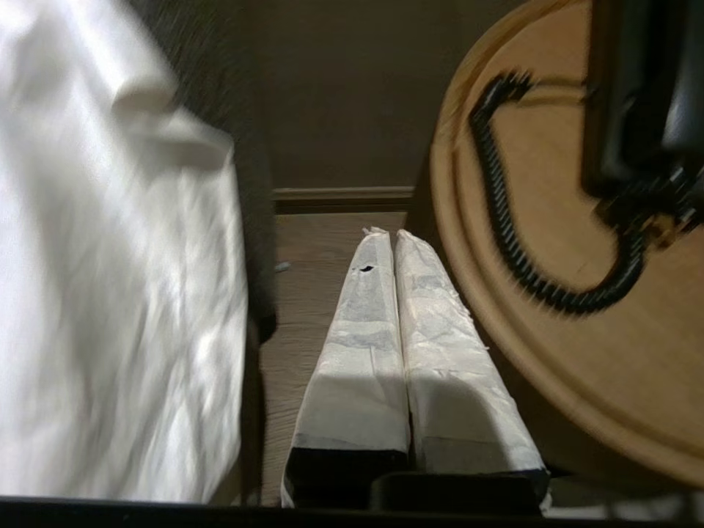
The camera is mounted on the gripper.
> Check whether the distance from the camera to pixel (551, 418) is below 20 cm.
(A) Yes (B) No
(B) No
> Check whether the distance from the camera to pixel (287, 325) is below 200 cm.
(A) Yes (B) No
(A) Yes
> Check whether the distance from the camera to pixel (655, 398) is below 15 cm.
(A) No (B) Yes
(A) No
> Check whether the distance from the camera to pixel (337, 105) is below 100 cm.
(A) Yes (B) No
(A) Yes
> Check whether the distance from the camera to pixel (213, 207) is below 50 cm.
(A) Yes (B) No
(A) Yes
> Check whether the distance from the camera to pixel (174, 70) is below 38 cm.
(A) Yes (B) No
(A) Yes
